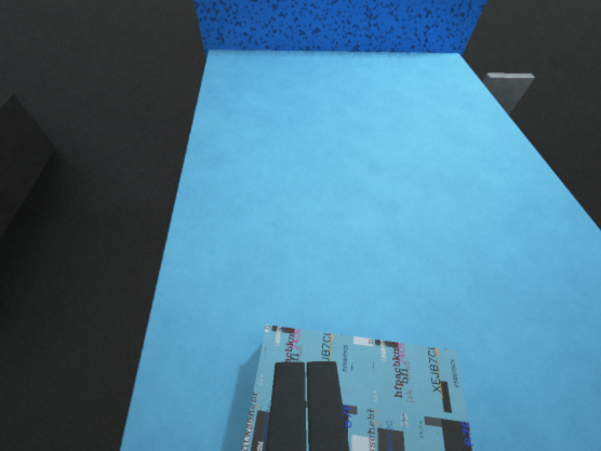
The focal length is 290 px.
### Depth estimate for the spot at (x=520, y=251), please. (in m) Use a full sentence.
In camera coordinates, the spot at (x=520, y=251) has a depth of 0.420 m.

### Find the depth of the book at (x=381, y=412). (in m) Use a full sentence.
The depth of the book at (x=381, y=412) is 0.265 m.

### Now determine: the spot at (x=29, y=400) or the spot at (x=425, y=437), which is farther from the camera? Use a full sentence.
Checking the spot at (x=29, y=400) against the spot at (x=425, y=437), the farther from the camera turns out to be the spot at (x=29, y=400).

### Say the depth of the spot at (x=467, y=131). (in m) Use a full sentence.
The estimated depth of the spot at (x=467, y=131) from the camera is 0.587 m.

